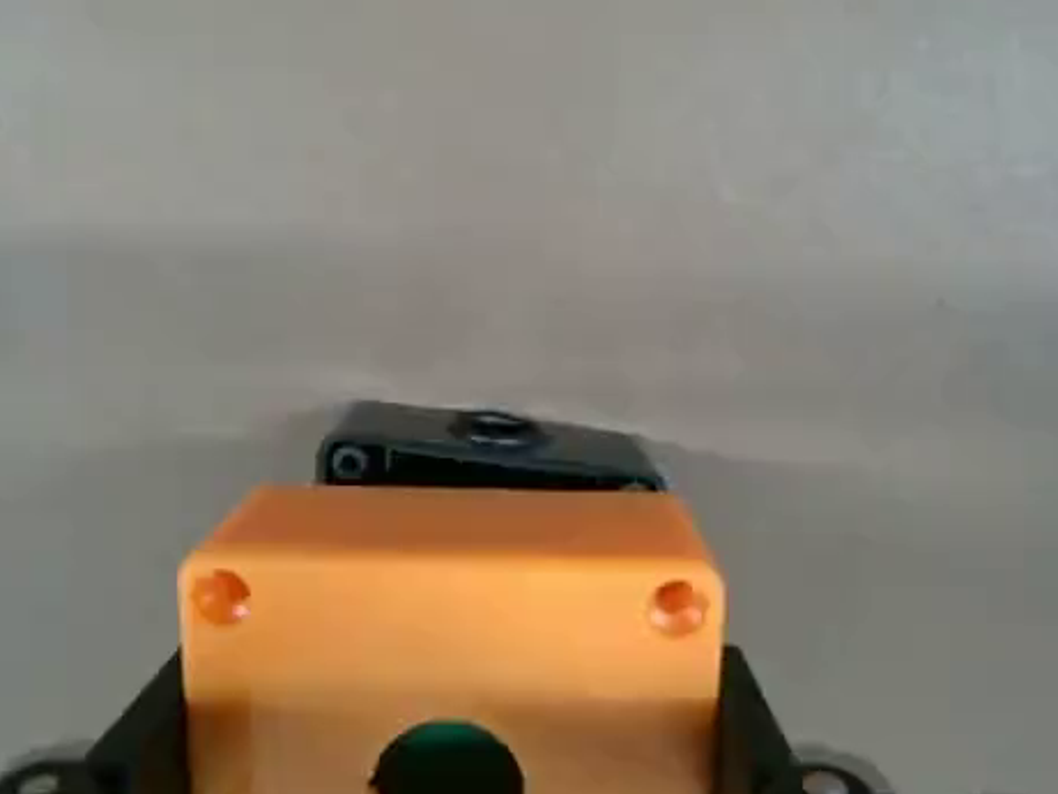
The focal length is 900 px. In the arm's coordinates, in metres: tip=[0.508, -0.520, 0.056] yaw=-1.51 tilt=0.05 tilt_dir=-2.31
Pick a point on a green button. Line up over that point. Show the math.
Green button: at (445, 783)
Where the gripper would land: (465, 668)
Gap right in the picture ≈ -0.002 m
Gap up in the picture ≈ -0.005 m
Picture right, in the arm's axes = (cos(yaw), sin(yaw)) = (cos(-1.51), sin(-1.51)) = (0.061, -0.998)
Picture up, in the arm's axes = (-sin(yaw), cos(yaw)) = (0.998, 0.061)
Move = gap right × picture right + gap up × picture up = -0.002 × (0.061, -0.998) + (-0.005) × (0.998, 0.061) = (-0.005, 0.002) m
Target = tip + move = (0.508, -0.520) + (-0.005, 0.002) = (0.503, -0.518) m
Distance to move = √((-0.005)² + 0.002²) = 0.005 m
Lined up before the move (within 0.02 m)? 0.005 < 0.02, so yes
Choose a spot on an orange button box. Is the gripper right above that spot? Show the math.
Orange button box: at (451, 654)
Where the gripper would land: (465, 668)
Gap right in the picture ≈ -0.001 m
Gap up in the picture ≈ 0.016 m
Picture right, in the arm's axes = (cos(yaw), sin(yaw)) = (cos(-1.51), sin(-1.51)) = (0.061, -0.998)
Picture up, in the arm's axes = (-sin(yaw), cos(yaw)) = (0.998, 0.061)
Move = gap right × picture right + gap up × picture up = -0.001 × (0.061, -0.998) + 0.016 × (0.998, 0.061) = (0.016, 0.002) m
Target = tip + move = (0.508, -0.520) + (0.016, 0.002) = (0.524, -0.518) m
Distance to move = √(0.016² + 0.002²) = 0.016 m
Lined up (within 0.02 m)? 0.016 < 0.02, so yes
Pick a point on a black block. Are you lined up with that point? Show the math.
Black block: at (488, 447)
Where the gripper would land: (465, 668)
Gap right in the picture ≈ 0.004 m
Gap up in the picture ≈ 0.032 m
Picture right, in the arm's axes = (cos(yaw), sin(yaw)) = (cos(-1.51), sin(-1.51)) = (0.061, -0.998)
Picture up, in the arm's axes = (-sin(yaw), cos(yaw)) = (0.998, 0.061)
Move = gap right × picture right + gap up × picture up = 0.004 × (0.061, -0.998) + 0.032 × (0.998, 0.061) = (0.032, -0.002) m
Target = tip + move = (0.508, -0.520) + (0.032, -0.002) = (0.540, -0.522) m
Distance to move = √(0.032² + (-0.002)²) = 0.032 m
Lined up (within 0.02 m)? 0.032 ≥ 0.02, so no
